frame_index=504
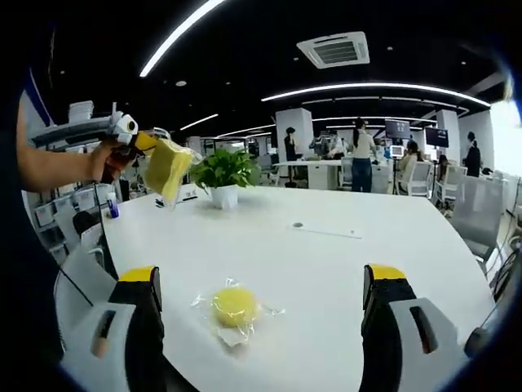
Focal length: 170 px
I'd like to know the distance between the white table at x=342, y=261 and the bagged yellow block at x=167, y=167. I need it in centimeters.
about 43.7 cm
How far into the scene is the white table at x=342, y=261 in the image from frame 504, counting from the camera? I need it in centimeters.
about 38.2 cm
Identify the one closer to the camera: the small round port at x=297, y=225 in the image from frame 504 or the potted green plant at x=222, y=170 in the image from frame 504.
the small round port
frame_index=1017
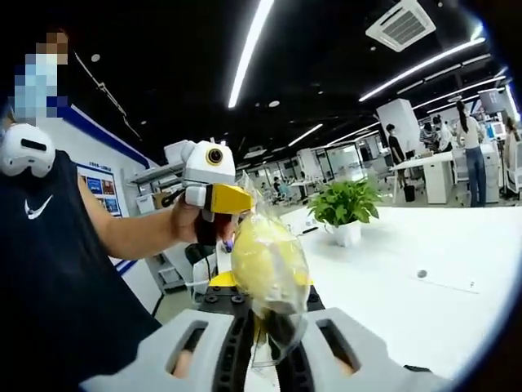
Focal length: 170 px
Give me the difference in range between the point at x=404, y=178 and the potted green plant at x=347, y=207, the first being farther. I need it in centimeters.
about 224.3 cm
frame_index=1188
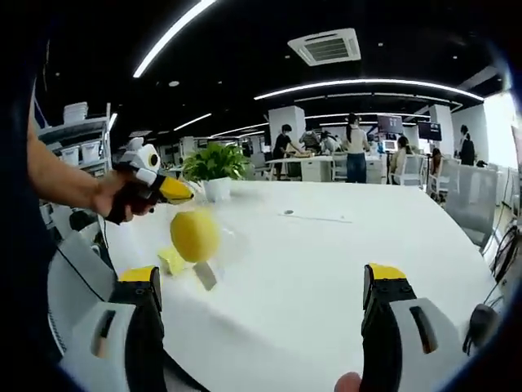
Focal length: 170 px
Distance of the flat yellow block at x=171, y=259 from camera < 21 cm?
no
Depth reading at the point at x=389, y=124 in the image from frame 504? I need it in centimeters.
about 220.0 cm
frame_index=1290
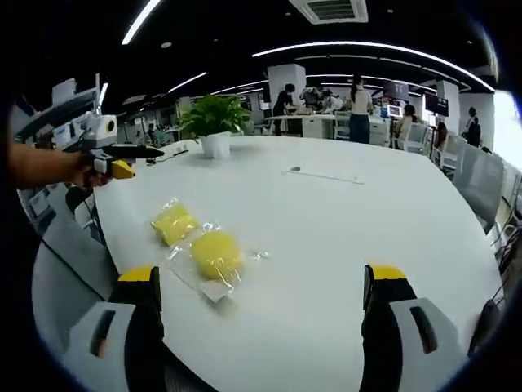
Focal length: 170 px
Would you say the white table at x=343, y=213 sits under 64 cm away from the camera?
yes
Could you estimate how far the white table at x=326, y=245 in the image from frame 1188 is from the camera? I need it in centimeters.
about 40.1 cm
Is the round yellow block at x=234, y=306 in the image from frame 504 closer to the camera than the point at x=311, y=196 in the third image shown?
yes
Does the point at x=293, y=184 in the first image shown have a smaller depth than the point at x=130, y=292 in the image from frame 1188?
no
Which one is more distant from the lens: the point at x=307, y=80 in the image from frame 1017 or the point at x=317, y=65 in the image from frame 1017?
the point at x=307, y=80 in the image from frame 1017
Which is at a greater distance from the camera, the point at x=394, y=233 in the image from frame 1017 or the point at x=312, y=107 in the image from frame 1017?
the point at x=312, y=107 in the image from frame 1017
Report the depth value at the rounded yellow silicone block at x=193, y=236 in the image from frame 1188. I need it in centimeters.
about 20.2 cm
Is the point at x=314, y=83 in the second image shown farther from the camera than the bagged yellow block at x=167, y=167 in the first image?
yes
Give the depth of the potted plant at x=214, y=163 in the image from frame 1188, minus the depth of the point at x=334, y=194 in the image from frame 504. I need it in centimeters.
-17.1 cm
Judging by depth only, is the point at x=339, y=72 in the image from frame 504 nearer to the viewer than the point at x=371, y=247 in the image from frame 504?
no
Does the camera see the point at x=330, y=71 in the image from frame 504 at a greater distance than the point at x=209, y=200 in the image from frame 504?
yes
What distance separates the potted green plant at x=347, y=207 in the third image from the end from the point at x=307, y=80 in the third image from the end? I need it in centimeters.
about 278.9 cm
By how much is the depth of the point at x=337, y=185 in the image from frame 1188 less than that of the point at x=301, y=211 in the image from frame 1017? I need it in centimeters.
86.8 cm
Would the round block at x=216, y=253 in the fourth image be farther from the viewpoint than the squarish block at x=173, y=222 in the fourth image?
no
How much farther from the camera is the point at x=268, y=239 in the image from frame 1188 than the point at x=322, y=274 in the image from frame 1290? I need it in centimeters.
24.9 cm
